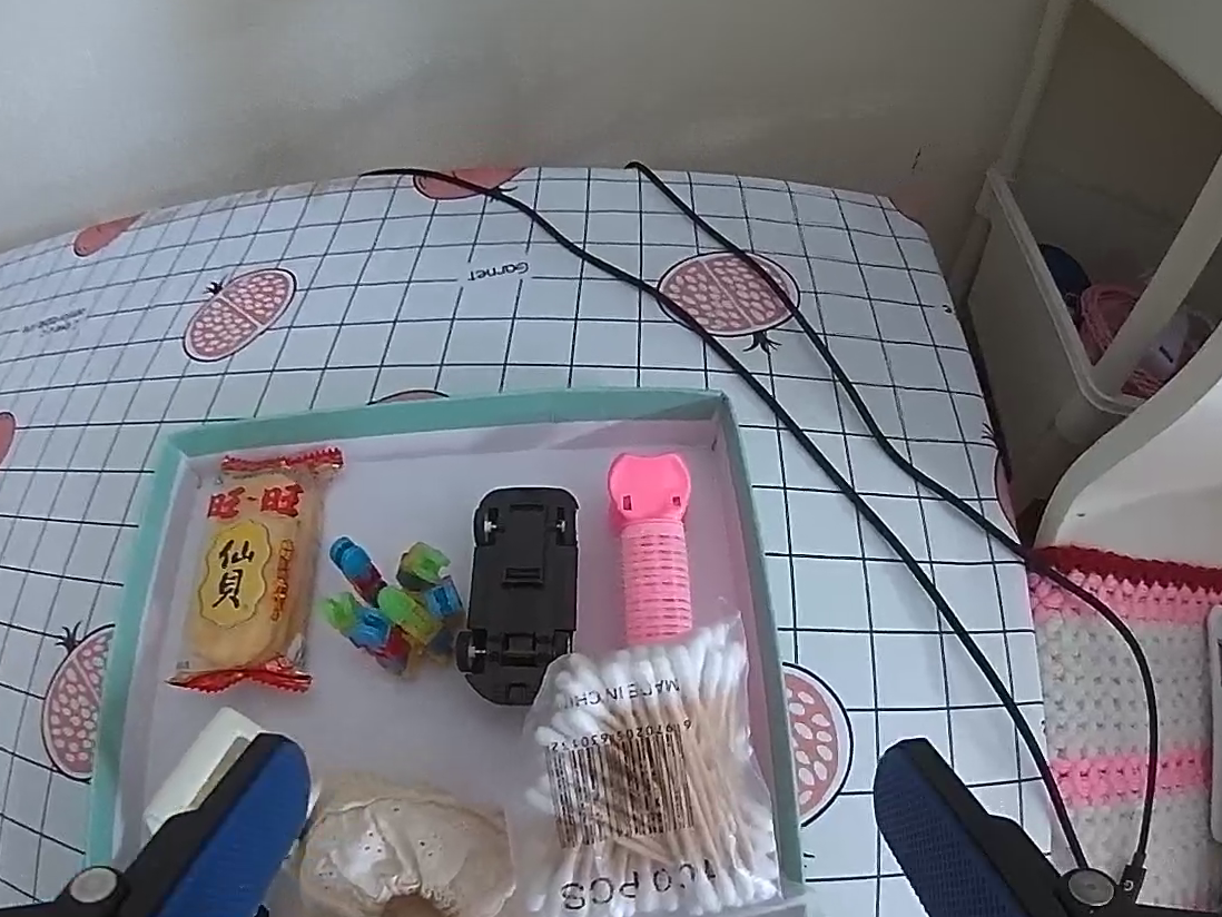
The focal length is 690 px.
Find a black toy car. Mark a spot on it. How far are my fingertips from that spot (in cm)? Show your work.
Where the fingertips would meet: at (588, 728), depth: about 12.9 cm
Black toy car: at (524, 591), depth: about 21.6 cm
Forward = object depth - fingertip depth = 21.6 - 12.9 = 8.7 cm
Right of the fingertips: about -1.9 cm
Down from the fingertips: about -2.0 cm
Total distance = sqrt(forward^2 + right^2 + down^2) = sqrt(8.7^2 + (-1.9)^2 + (-2.0)^2) = 9.1 cm
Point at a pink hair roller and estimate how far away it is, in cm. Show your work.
Position in the image: (654, 552)
Edge pixels: (619, 551), (687, 544)
Apparent size = sqrt((687 - 619)^2 + (551 - 544)^2) = 68 px
Actual size: about 2.2 cm
Distance from the camera = focal length * actual size / apparent size = 690 * 2.2 / 68 = 22.3 cm
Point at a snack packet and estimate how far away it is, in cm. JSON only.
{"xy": [252, 574], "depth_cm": 22.0}
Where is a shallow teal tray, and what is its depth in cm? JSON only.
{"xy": [452, 415], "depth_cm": 25.3}
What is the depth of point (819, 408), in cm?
27.8
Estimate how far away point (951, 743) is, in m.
0.21
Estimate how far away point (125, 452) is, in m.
0.29
